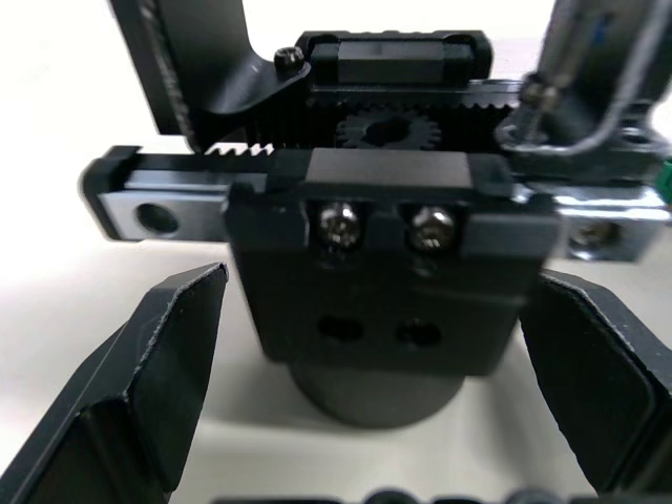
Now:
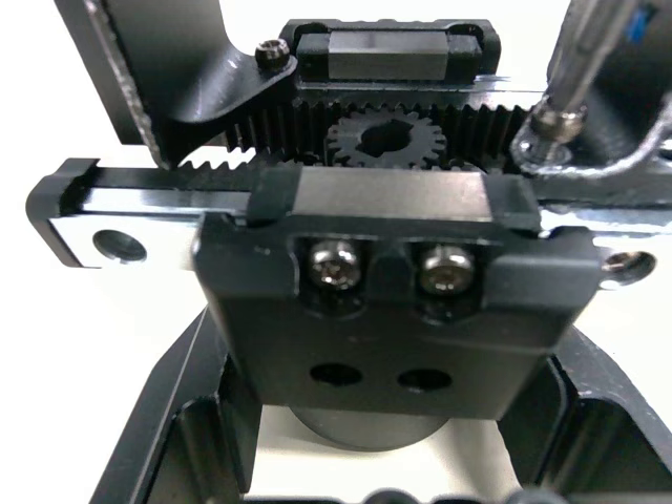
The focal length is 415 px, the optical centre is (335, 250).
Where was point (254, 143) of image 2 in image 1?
[272, 139]
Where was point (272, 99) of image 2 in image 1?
[284, 101]
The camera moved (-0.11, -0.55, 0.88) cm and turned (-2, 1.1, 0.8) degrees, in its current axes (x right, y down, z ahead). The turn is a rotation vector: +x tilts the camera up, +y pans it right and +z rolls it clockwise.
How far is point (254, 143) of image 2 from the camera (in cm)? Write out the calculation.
Same point in image 1: (272, 139)
Lens distortion: small
Without the rotation = (272, 139) rotated by (2, -1.1, -0.8) degrees = (261, 124)
Shift in y = 124 - 143 = -19 px
Pixels from centre = 124 - 250 = -126 px
Depth = (focal length * move down - pixels from centre * move ahead) / shift = (415 * (-0.55) - (-126) * 0.88) / (-19) = (-228.25 - (-110.88)) / (-19) = -117.37 / (-19) = 6.2 cm
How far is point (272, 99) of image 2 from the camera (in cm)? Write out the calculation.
Same point in image 1: (284, 101)
Lens distortion: small
Without the rotation = (284, 101) rotated by (2, -1.1, -0.8) degrees = (273, 85)
Shift in y = 85 - 99 = -14 px
Pixels from centre = 85 - 250 = -165 px
Depth = (focal length * move down - pixels from centre * move ahead) / shift = (415 * (-0.55) - (-165) * 0.88) / (-14) = (-228.25 - (-145.2)) / (-14) = -83.05 / (-14) = 5.9 cm
